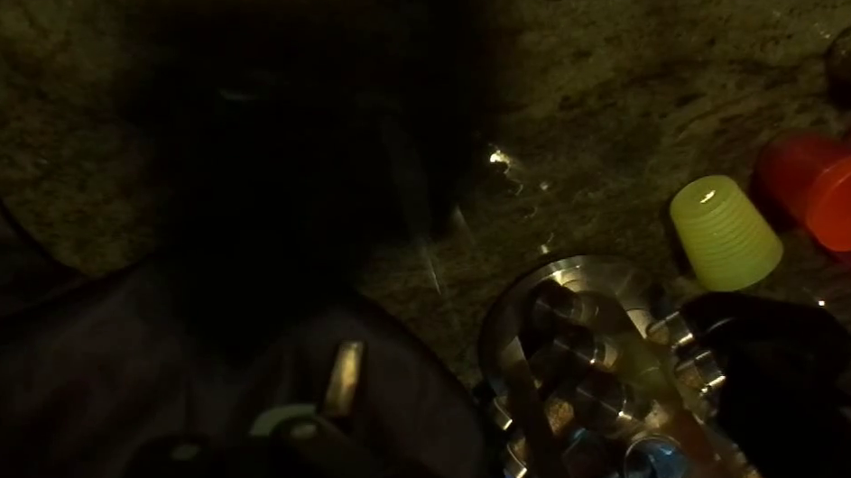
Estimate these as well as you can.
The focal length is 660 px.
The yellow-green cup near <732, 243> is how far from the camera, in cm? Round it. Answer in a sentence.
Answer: Along the camera's viewing axis, the yellow-green cup near <732, 243> is 57 cm out.
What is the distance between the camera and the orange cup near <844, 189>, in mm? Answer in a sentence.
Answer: The orange cup near <844, 189> appears at a camera distance of 518 mm.
